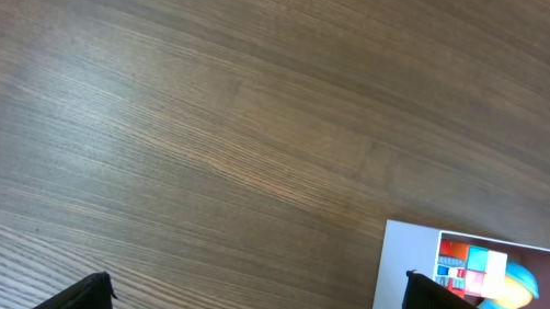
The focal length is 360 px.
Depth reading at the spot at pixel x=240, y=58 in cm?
39 cm.
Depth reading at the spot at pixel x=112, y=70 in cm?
36 cm.
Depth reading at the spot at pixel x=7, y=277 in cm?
32 cm.
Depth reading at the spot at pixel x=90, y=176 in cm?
34 cm.
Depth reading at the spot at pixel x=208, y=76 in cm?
38 cm.
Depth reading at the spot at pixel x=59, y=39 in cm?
35 cm.
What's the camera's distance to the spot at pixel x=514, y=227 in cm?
44 cm.
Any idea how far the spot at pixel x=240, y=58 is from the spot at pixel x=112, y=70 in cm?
13 cm.
